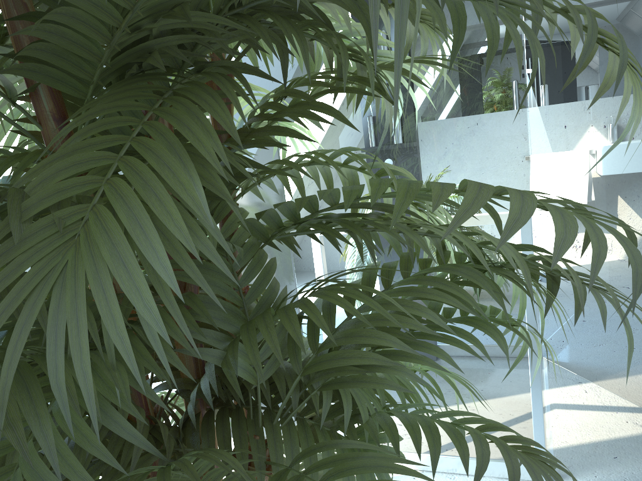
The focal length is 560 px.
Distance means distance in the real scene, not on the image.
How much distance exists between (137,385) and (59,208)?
158 millimetres

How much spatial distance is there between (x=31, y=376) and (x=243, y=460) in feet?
0.72

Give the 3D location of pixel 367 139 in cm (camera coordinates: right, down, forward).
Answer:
(14, -31, 170)

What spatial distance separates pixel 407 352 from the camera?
0.57 metres

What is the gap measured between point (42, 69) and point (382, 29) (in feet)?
4.48

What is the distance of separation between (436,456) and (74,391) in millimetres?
331

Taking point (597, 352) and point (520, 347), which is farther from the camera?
point (597, 352)

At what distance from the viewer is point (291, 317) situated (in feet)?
1.47

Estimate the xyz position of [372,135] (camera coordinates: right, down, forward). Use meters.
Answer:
(0.16, -0.32, 1.70)

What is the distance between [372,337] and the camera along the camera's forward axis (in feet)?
1.73

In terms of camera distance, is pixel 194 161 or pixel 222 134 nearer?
pixel 194 161

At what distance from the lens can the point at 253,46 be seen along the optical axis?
0.57m

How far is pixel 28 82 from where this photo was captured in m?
0.49

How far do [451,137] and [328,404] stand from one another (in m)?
1.21

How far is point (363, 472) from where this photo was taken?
0.45m

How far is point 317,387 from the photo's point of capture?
0.57 meters

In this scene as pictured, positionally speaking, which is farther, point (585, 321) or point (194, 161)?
point (585, 321)

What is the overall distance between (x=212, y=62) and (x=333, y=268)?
132cm

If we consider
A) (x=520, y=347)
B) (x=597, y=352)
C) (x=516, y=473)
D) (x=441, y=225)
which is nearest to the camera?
(x=516, y=473)

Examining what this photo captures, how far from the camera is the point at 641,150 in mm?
1898

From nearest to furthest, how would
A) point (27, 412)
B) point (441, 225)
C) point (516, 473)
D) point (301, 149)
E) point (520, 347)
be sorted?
1. point (27, 412)
2. point (516, 473)
3. point (441, 225)
4. point (520, 347)
5. point (301, 149)

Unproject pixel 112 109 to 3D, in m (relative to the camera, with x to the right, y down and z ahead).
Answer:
(-0.15, -0.10, 0.41)

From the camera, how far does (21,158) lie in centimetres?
49
